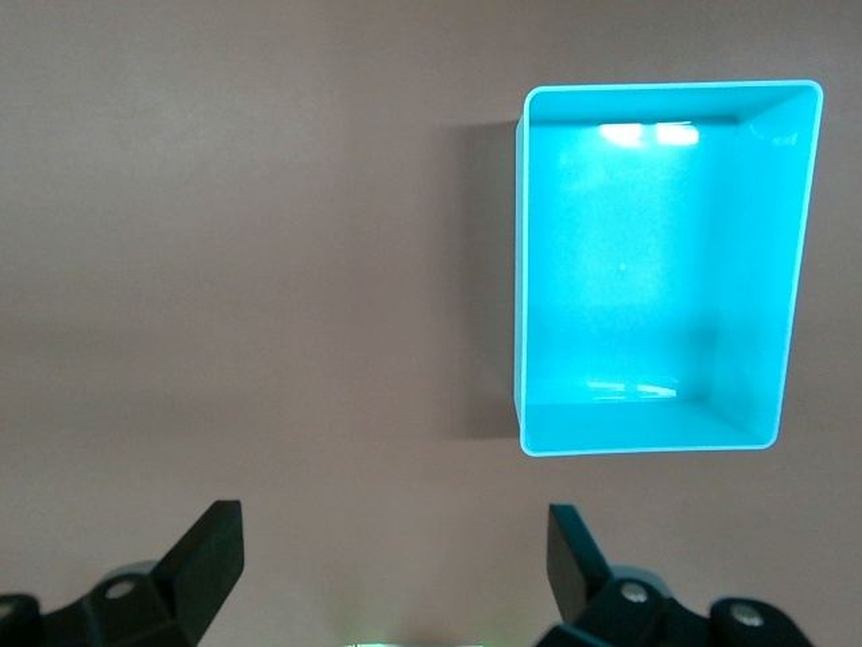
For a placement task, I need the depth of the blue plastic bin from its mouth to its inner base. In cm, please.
10.0 centimeters
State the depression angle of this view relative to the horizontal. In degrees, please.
77°
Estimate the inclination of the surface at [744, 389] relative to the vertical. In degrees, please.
3°
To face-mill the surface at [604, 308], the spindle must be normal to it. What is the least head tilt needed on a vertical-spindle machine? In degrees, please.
1°
